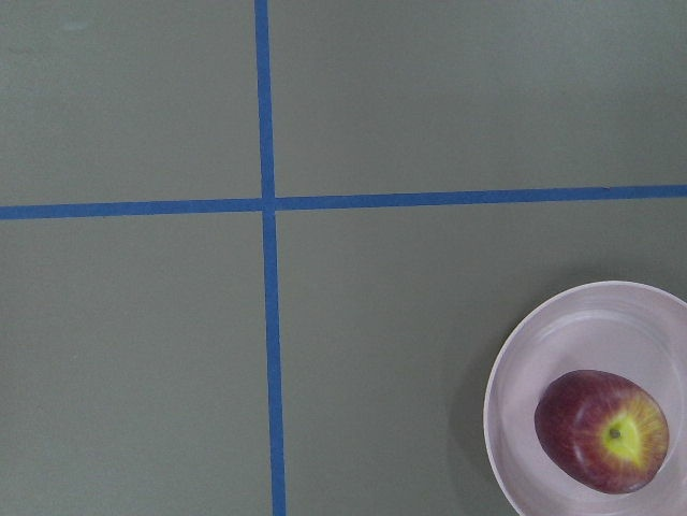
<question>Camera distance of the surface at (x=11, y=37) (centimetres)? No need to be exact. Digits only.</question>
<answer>38</answer>
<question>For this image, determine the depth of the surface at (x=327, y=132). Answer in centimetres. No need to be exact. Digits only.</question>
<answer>39</answer>
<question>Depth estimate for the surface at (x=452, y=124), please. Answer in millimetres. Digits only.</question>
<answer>392</answer>
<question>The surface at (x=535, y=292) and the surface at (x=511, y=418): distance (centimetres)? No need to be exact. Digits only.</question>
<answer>10</answer>
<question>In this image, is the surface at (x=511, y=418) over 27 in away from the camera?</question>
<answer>No</answer>
